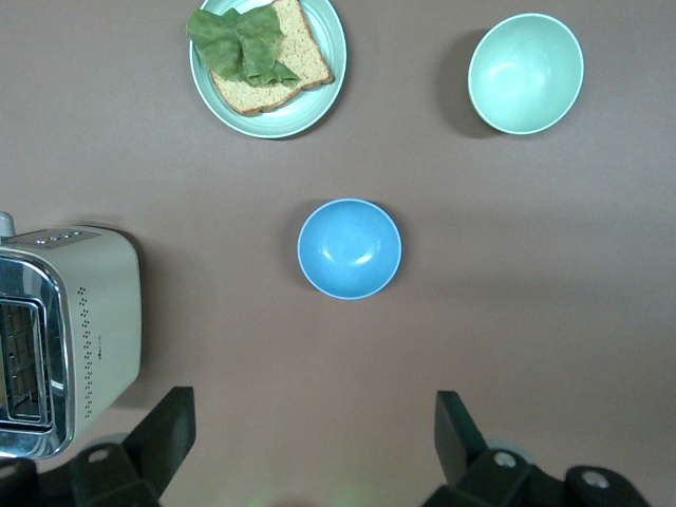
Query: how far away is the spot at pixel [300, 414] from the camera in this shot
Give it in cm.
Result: Approx. 65 cm
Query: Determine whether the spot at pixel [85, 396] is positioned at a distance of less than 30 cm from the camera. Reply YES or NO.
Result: NO
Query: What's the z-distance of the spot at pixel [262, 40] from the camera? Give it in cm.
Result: Approx. 50 cm
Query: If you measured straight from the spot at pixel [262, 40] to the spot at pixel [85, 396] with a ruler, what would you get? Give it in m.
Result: Approx. 0.48 m
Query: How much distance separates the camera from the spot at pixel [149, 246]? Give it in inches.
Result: Approx. 24 in
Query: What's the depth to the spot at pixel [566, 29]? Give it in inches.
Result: Approx. 19 in
